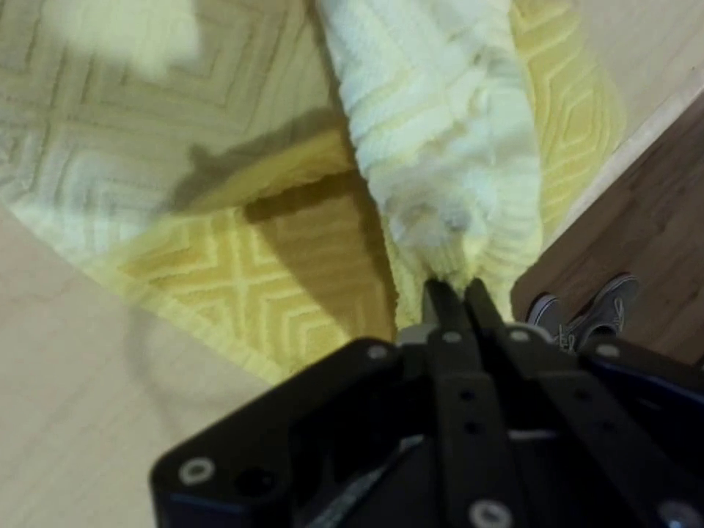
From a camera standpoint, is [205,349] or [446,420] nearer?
[446,420]

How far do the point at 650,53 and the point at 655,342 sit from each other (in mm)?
1643

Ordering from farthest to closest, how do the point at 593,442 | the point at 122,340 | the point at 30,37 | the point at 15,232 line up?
the point at 122,340
the point at 15,232
the point at 30,37
the point at 593,442

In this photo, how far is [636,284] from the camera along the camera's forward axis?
150.4 centimetres

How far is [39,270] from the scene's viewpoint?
0.219 meters

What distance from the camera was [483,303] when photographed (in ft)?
0.491

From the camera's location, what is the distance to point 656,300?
1.623m

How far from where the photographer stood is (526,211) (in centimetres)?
18.1

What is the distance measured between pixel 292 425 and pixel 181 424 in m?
0.183

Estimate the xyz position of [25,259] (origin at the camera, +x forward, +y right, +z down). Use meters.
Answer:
(0.216, -0.129, -0.002)

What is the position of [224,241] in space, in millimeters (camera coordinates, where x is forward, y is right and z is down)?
(235, -55, -10)

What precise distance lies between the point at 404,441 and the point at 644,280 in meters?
1.677

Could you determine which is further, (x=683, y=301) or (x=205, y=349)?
(x=683, y=301)

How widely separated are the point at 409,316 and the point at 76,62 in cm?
14.8

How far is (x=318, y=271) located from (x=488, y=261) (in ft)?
0.321

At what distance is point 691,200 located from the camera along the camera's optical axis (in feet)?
5.045

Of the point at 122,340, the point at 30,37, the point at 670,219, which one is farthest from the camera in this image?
the point at 670,219

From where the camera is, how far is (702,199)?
5.112 feet

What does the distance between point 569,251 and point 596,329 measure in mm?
235

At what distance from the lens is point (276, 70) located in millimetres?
219

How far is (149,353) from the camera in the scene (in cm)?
24.5

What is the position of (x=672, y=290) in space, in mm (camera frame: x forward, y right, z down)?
(1641, 987, 83)

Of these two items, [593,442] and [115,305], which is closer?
[593,442]
